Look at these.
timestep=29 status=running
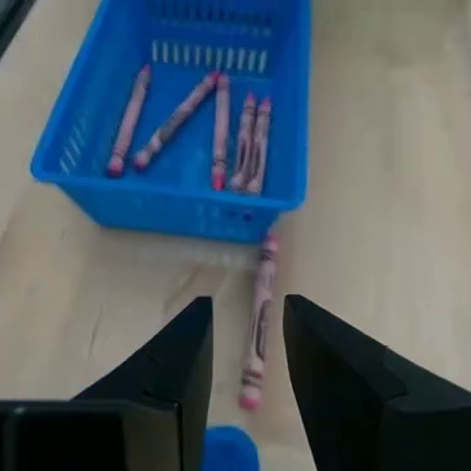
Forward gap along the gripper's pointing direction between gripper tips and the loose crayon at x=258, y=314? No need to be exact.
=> 3 inches.
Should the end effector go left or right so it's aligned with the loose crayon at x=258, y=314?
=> Right.
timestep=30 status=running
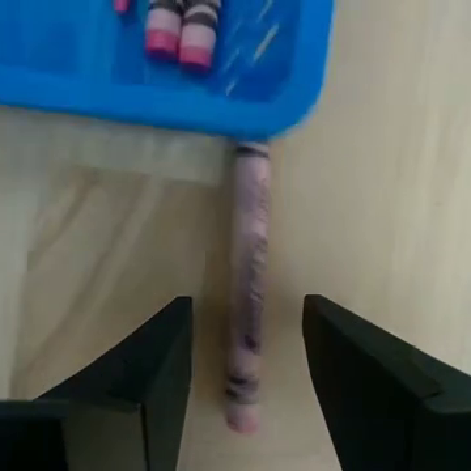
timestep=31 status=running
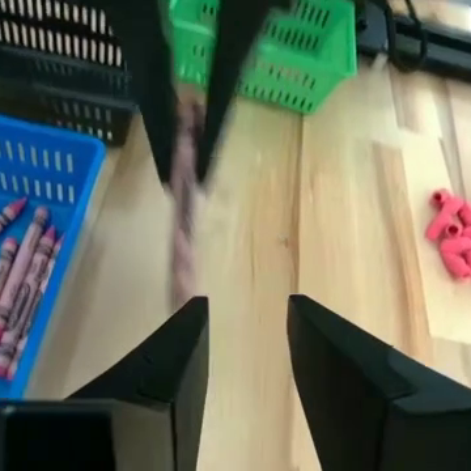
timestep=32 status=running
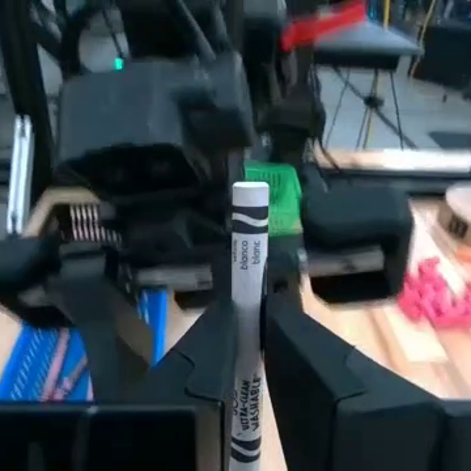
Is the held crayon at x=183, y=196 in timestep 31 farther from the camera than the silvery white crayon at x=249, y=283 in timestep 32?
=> Yes.
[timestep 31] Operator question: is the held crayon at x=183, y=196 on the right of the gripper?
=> No.
